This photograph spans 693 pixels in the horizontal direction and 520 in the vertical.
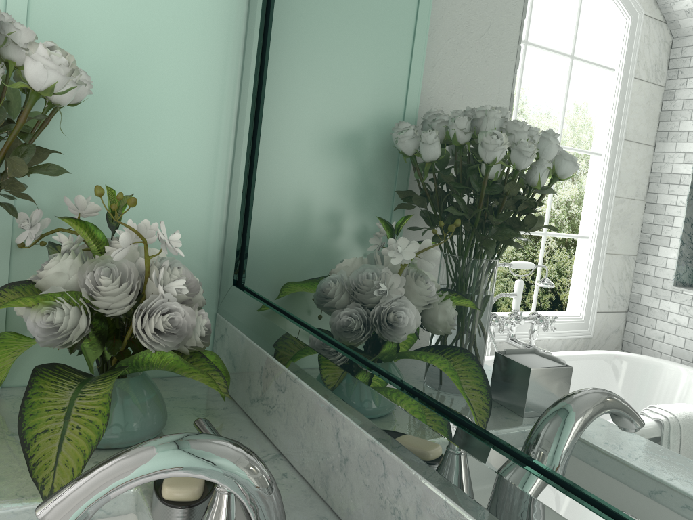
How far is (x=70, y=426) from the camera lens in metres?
0.76

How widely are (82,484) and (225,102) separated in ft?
2.83

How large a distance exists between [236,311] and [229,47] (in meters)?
0.52

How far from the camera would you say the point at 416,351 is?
686 millimetres

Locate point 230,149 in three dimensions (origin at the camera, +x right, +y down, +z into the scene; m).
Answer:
(-0.24, -0.17, 1.22)

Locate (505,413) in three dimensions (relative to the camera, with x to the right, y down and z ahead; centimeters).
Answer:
(15, 17, 56)

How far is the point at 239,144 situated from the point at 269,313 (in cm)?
36

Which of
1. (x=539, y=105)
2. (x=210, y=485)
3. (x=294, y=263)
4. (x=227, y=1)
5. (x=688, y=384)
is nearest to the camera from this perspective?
(x=688, y=384)

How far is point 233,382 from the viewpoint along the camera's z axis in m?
1.14

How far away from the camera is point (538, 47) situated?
554mm

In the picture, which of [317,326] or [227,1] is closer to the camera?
[317,326]

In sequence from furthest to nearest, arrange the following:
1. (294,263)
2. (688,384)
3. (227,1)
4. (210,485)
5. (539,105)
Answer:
(227,1), (294,263), (210,485), (539,105), (688,384)

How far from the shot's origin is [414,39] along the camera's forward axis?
0.72 m

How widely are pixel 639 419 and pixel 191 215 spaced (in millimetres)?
934

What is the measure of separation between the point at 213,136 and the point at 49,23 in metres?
0.34

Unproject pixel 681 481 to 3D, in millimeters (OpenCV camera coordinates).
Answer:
(234, 173, 419)

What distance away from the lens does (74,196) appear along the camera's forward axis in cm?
109

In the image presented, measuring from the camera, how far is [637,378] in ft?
1.48

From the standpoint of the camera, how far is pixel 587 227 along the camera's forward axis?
1.63 ft

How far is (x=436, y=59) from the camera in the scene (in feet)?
2.24

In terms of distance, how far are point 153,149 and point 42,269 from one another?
34 cm

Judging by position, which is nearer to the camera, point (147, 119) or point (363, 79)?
point (363, 79)

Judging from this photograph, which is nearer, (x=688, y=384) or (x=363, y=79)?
(x=688, y=384)
